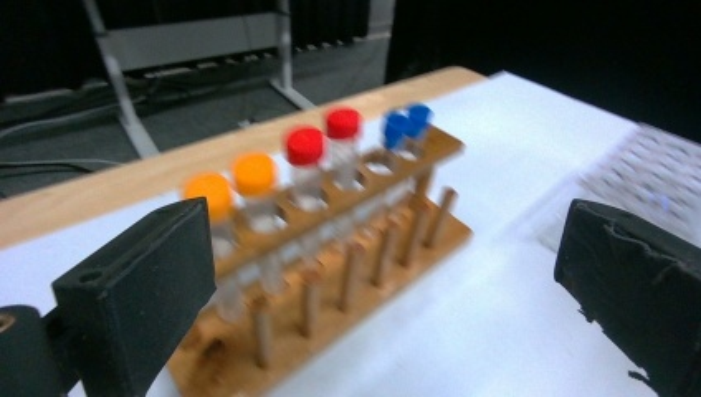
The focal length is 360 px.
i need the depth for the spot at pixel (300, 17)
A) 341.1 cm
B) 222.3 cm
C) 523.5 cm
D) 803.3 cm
B
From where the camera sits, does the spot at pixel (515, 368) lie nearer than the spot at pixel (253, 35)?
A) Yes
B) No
A
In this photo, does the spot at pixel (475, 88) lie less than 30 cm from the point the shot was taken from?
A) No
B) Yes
A
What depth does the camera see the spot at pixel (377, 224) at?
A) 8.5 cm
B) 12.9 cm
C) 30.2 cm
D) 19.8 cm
C
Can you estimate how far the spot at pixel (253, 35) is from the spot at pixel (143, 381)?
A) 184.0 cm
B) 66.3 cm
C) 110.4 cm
A
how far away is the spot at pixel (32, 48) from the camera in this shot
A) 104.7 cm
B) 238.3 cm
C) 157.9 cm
C
